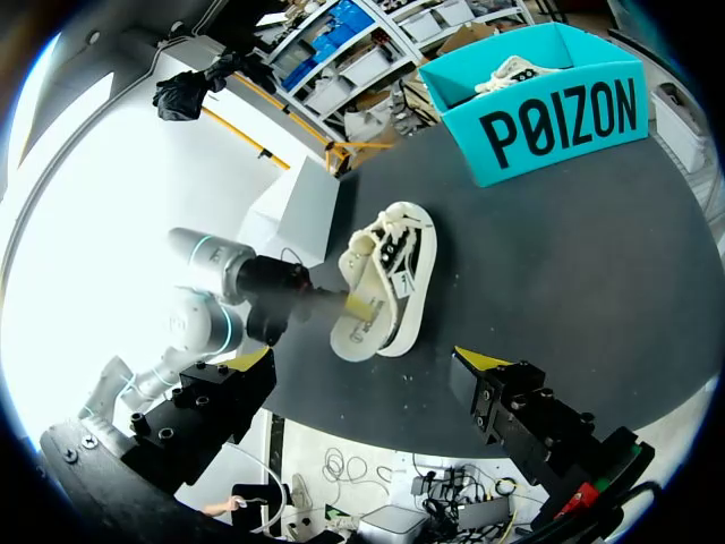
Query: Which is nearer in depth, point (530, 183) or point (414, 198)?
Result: Point (530, 183).
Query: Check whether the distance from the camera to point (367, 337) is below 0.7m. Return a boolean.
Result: True
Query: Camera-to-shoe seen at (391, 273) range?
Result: 0.311m.
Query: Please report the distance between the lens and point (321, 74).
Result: 1.685m.
